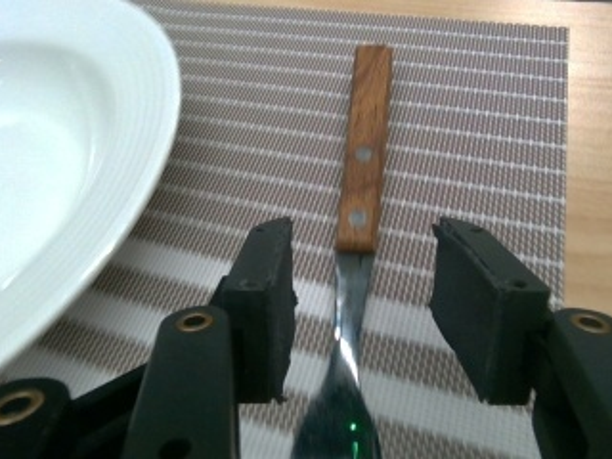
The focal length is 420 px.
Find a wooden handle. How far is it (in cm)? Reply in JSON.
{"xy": [366, 136], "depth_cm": 15.4}
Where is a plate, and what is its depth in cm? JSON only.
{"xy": [50, 73], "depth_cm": 18.6}
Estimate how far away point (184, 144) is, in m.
0.178
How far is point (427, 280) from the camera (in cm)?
13.3
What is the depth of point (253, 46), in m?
0.209
